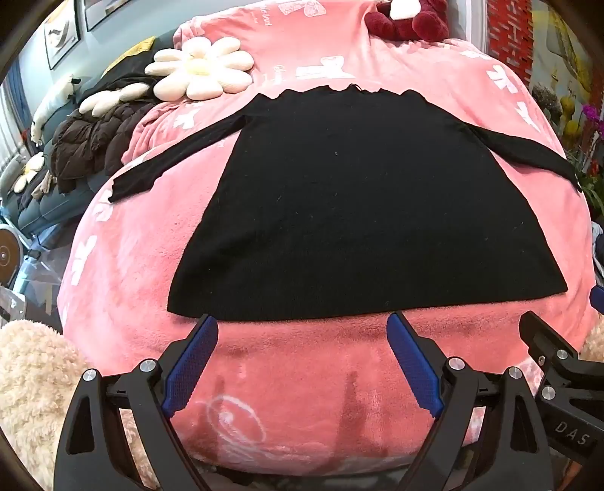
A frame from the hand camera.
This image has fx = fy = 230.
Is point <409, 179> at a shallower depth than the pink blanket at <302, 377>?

no

